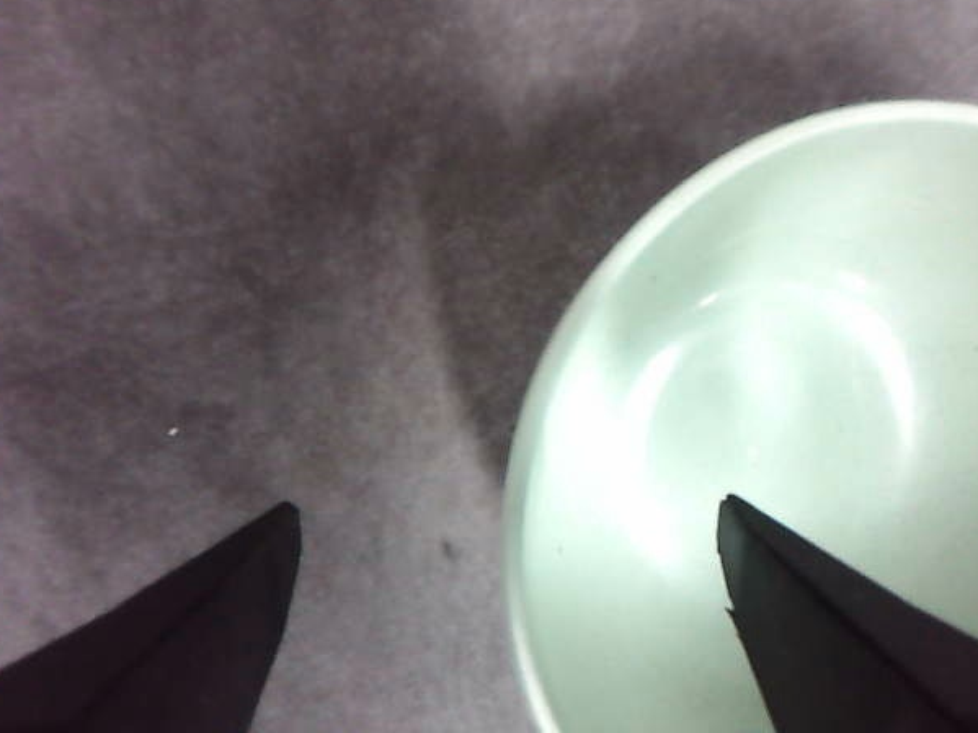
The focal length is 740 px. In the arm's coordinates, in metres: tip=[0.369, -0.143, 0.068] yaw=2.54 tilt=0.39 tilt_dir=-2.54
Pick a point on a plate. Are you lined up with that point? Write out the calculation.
Plate: pixel (795, 342)
Where the gripper would land: (517, 520)
Error right in the picture ≈ 0.067 m
Error up in the picture ≈ 0.029 m
Picture right, in the arm's axes = (cos(yaw), sin(yaw)) = (cos(2.54), sin(2.54)) = (-0.824, 0.566)
Picture up, in the arm's axes = (-sin(yaw), cos(yaw)) = (-0.566, -0.824)
Move = error right · picture right + error up · picture up = 0.067 · (-0.824, 0.566) + 0.029 · (-0.566, -0.824) = (-0.072, 0.014) m
Target = tip + move = (0.369, -0.143) + (-0.072, 0.014) = (0.297, -0.129) m
Length of the move = √((-0.072)² + 0.014²) = 0.073 m
Lined up (within 0.02 m)? 0.073 ≥ 0.02, so no
